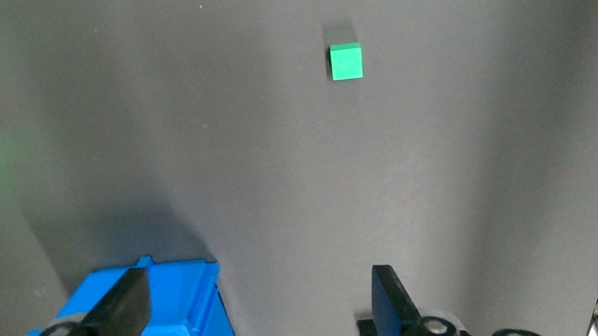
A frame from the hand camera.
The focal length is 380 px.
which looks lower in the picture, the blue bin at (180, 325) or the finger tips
In the picture, the blue bin at (180, 325) appears lower than the finger tips.
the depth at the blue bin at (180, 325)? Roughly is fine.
The depth is 20 inches.
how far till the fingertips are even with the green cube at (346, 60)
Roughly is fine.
It's 12 inches.
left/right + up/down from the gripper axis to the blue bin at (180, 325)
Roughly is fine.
You'd move 5 inches left and 8 inches down.
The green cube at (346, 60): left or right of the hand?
The green cube at (346, 60)? right.
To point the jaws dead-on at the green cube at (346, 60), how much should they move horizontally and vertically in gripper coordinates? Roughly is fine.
Shift 3 inches right and 5 inches up.
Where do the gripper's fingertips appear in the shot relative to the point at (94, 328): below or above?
In the shot, the gripper's fingertips are above the point at (94, 328).
